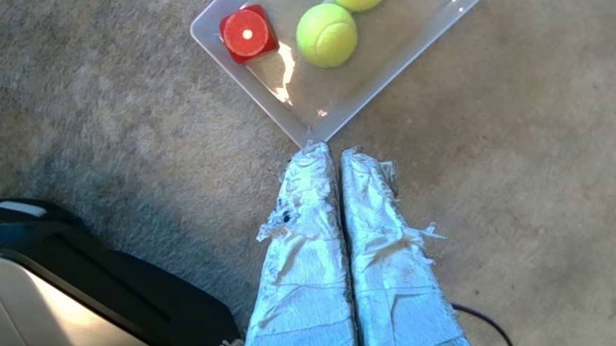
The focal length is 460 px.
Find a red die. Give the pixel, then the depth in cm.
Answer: (248, 34), 48.0 centimeters
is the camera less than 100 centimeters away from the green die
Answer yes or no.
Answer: I can't see the green die here.
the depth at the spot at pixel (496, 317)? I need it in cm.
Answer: 63.3 centimeters
